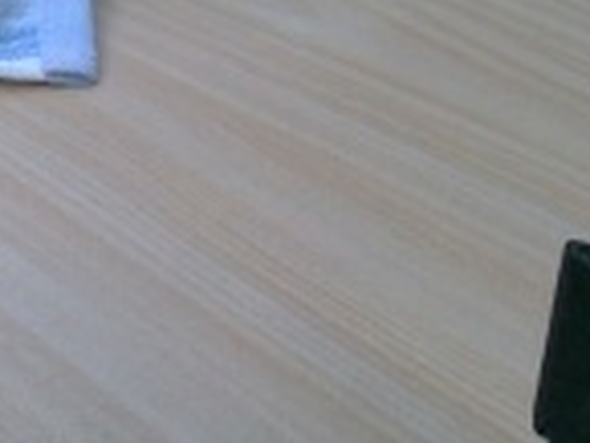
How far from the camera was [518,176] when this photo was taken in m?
0.223

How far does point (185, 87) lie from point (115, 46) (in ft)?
0.077

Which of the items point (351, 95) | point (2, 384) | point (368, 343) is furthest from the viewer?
point (351, 95)

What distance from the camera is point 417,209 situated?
0.208 m

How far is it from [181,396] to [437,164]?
3.59 inches

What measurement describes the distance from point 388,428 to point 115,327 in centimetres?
5.4

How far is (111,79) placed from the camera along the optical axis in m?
0.220

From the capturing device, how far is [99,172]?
19.7 centimetres

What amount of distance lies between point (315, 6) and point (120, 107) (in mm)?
74

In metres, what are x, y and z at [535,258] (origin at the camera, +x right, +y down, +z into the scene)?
(0.050, 0.008, 0.205)

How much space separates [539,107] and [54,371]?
146 millimetres

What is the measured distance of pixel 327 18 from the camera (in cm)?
25.5

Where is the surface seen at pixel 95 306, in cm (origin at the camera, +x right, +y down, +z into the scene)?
(-4.0, 1.7, 17.2)

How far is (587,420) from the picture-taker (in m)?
0.099

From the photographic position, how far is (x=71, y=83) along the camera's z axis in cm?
21.5

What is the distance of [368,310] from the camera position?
185 mm

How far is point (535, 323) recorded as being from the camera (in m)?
0.192

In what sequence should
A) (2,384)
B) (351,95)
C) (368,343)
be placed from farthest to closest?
(351,95)
(368,343)
(2,384)

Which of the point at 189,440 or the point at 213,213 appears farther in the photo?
the point at 213,213

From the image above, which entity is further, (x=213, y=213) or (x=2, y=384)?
(x=213, y=213)

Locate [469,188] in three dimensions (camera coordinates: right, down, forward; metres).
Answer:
(0.039, -0.008, 0.217)

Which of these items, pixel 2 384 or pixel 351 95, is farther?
pixel 351 95

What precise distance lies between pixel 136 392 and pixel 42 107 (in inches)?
3.23
